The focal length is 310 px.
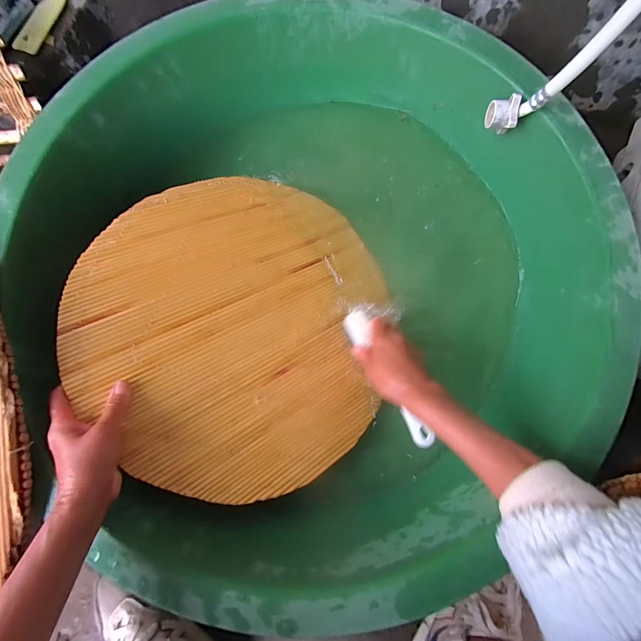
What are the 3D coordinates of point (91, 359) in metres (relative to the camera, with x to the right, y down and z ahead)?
(-0.258, 0.042, 0.358)

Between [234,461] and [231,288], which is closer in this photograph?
[234,461]

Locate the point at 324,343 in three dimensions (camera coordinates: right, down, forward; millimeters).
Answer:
(6, 32, 460)

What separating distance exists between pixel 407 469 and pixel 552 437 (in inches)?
7.34

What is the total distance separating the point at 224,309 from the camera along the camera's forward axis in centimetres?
42.4

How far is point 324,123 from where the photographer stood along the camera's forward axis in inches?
21.05

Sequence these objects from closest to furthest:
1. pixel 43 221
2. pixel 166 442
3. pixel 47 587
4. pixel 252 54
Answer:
pixel 47 587 → pixel 166 442 → pixel 43 221 → pixel 252 54

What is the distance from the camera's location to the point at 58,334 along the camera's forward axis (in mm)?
353

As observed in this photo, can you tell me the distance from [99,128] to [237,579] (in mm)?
571

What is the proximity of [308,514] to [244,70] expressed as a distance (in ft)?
2.151

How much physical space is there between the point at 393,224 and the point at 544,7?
0.404 m

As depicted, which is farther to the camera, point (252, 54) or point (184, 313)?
point (252, 54)

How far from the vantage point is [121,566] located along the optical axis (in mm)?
317

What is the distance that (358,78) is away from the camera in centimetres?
49.0

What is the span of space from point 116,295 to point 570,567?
47.8 cm

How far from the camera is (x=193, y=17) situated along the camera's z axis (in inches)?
15.74

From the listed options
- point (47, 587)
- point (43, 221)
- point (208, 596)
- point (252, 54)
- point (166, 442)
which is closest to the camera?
point (47, 587)

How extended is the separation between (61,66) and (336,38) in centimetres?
38.6

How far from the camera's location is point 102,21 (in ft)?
1.440

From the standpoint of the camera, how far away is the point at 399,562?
1.058ft

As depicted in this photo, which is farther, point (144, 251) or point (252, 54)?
point (252, 54)

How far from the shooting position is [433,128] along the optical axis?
50.1 centimetres

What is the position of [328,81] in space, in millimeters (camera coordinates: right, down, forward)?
(13, -398, 503)
